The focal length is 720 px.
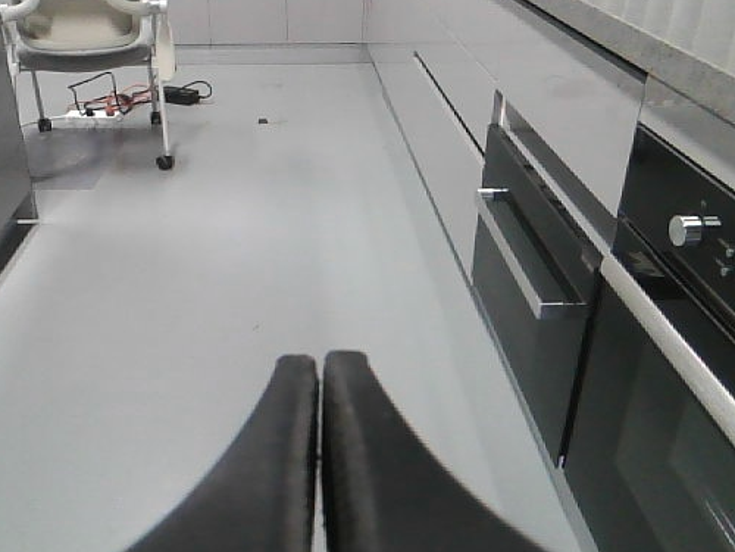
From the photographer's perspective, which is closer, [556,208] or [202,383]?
[556,208]

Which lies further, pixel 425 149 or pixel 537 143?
pixel 425 149

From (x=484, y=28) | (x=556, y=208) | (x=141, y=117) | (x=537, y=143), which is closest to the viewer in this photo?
(x=556, y=208)

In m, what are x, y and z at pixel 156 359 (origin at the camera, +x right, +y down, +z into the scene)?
(-0.467, 0.186, 1.599)

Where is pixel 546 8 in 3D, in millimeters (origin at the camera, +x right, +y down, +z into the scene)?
(271, -407, 1107)

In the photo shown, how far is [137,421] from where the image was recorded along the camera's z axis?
143.2 cm

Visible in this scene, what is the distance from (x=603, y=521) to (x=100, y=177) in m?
1.998

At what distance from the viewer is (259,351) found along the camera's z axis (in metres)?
1.642

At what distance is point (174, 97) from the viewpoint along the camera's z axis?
3194 millimetres

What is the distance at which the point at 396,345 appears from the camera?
66.14 inches

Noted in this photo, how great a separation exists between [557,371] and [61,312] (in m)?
1.187

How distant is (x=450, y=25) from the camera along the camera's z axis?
1830 millimetres

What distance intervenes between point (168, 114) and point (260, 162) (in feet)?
2.293

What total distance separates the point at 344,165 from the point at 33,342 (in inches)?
51.16

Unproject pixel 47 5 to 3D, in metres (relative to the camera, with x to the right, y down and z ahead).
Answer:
(-1.002, -0.848, 2.186)

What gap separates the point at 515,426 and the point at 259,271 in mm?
804

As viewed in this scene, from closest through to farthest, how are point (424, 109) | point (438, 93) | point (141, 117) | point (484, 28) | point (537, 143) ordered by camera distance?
point (537, 143)
point (484, 28)
point (438, 93)
point (424, 109)
point (141, 117)

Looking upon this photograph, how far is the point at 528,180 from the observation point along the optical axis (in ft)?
4.229

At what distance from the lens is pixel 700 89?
2.358 feet

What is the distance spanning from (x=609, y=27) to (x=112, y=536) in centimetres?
106.5

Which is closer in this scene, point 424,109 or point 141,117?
point 424,109

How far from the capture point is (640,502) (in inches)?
36.40

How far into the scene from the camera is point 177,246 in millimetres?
2050
